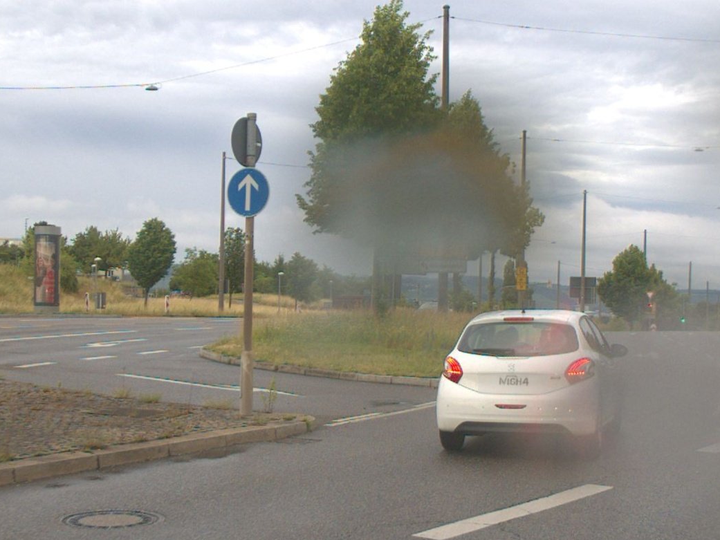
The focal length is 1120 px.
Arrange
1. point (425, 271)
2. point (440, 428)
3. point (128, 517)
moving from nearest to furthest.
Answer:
point (128, 517)
point (440, 428)
point (425, 271)

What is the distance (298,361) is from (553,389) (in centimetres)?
1419

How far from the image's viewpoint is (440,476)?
10.1 meters

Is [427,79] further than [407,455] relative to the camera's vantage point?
Yes

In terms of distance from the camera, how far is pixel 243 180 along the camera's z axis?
1404 cm

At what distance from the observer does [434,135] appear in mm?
34907

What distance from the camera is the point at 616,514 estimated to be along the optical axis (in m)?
8.41

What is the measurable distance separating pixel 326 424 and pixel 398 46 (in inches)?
904

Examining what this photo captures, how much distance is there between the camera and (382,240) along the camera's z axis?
3725cm

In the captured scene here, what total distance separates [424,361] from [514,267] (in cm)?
4678

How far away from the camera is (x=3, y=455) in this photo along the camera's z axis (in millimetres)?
9654

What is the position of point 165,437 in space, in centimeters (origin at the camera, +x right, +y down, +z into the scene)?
(-202, 166, 1152)

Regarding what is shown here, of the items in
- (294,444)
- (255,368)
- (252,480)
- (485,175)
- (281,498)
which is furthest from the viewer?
(485,175)

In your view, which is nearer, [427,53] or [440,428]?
[440,428]

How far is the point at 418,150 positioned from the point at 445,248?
24.6 feet

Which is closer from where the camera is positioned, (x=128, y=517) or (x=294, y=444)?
(x=128, y=517)

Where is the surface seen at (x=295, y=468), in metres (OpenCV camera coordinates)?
(-0.62, 1.80, 10.58)

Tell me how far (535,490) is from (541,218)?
171 feet

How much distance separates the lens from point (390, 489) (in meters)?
9.38

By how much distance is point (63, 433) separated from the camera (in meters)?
11.4

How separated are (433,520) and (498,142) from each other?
42221 mm

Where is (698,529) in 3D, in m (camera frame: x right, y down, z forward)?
(2.35, 1.72, 7.87)

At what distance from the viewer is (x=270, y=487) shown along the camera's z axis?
944cm
